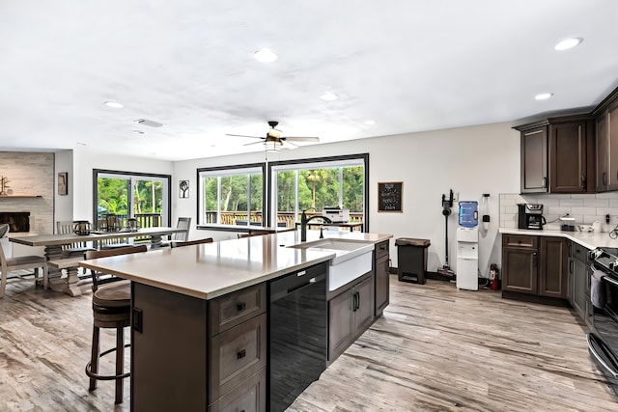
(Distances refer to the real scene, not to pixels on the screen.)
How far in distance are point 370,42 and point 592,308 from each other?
118 inches

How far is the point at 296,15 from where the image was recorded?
6.73 ft

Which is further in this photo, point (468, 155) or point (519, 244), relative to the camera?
point (468, 155)

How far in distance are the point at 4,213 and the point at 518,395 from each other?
9665mm

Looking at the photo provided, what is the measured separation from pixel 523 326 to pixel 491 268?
155 centimetres

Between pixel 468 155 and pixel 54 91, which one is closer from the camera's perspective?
pixel 54 91

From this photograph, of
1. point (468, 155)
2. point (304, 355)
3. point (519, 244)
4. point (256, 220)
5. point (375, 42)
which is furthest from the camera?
point (256, 220)

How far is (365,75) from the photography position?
303cm

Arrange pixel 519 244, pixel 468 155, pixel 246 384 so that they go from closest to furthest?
pixel 246 384, pixel 519 244, pixel 468 155

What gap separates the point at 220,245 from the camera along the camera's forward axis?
277 cm

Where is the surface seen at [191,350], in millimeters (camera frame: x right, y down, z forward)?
(-534, 660, 1431)

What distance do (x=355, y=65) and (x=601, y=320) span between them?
9.27ft

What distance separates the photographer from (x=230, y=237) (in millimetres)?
8180

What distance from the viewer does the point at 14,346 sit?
2.85m

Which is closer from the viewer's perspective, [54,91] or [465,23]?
[465,23]

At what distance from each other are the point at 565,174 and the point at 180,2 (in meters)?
4.73

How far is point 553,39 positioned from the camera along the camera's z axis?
2.36m

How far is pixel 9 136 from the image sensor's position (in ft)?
18.4

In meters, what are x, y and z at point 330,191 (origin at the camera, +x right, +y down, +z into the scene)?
(0.47, -0.31, 6.78)

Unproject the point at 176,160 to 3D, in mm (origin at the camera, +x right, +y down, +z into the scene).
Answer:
(-3838, -1312, 9078)

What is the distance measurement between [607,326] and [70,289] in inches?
235

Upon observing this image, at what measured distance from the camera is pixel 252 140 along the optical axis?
249 inches

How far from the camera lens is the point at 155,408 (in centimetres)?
159
